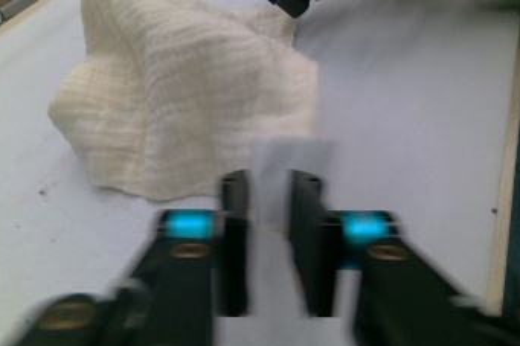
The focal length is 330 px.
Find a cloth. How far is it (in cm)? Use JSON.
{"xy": [194, 81], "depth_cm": 18.6}
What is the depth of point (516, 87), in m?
0.221
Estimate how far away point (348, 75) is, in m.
0.253
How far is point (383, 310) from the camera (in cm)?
5.6
